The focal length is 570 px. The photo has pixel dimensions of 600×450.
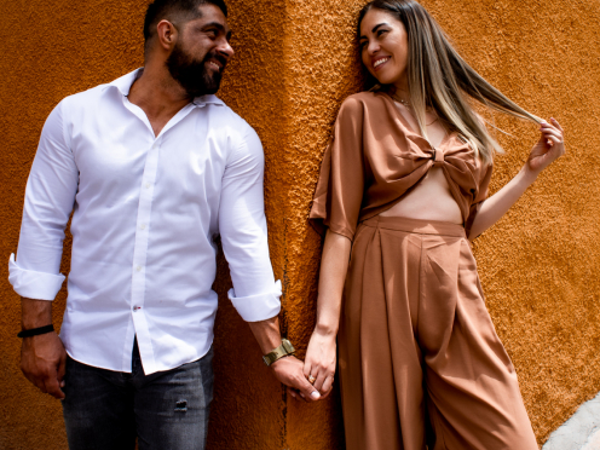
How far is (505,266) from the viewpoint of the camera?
2.62 m

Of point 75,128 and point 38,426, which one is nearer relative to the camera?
point 75,128

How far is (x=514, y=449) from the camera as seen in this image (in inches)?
64.8

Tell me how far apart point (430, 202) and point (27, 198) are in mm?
1227

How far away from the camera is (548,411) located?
2937 millimetres

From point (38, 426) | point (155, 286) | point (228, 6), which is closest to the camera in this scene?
point (155, 286)

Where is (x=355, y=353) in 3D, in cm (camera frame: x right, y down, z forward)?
(17, 40, 177)

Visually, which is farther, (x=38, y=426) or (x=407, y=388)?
(x=38, y=426)

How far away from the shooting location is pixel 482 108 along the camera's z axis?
2490mm

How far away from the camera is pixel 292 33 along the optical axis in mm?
1726

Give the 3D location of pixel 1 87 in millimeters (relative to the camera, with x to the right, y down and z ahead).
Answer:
(-1591, -732, 2992)

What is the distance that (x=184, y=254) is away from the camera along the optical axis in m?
1.62

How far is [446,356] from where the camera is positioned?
5.68 feet

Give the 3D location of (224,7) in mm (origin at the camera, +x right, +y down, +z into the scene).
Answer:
(-233, -667, 1751)

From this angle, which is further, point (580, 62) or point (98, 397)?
point (580, 62)

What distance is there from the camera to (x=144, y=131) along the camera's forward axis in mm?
1616

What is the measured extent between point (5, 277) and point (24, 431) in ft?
2.65

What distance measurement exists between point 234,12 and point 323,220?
764 mm

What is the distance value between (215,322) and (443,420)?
822mm

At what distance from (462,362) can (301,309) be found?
52 centimetres

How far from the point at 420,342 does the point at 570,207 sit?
5.86 feet

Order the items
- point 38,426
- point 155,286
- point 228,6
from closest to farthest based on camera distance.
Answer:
1. point 155,286
2. point 228,6
3. point 38,426

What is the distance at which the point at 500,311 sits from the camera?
2595 mm
